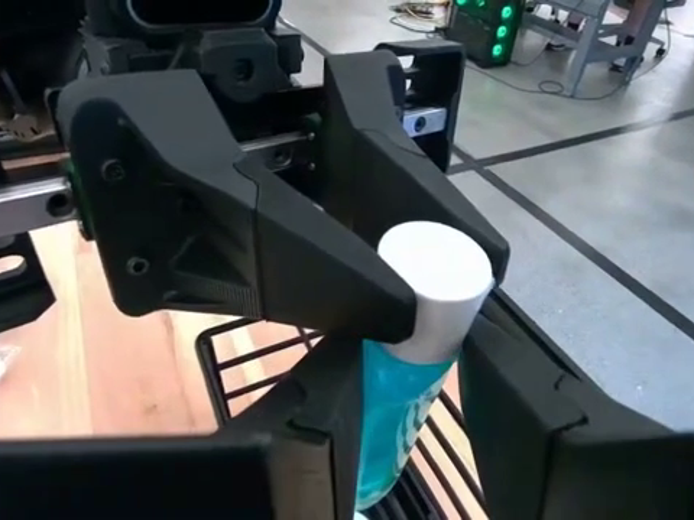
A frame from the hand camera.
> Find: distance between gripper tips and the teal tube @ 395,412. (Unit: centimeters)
About 1.8 centimeters from the teal tube @ 395,412.
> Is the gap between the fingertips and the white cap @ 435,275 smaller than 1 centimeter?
no
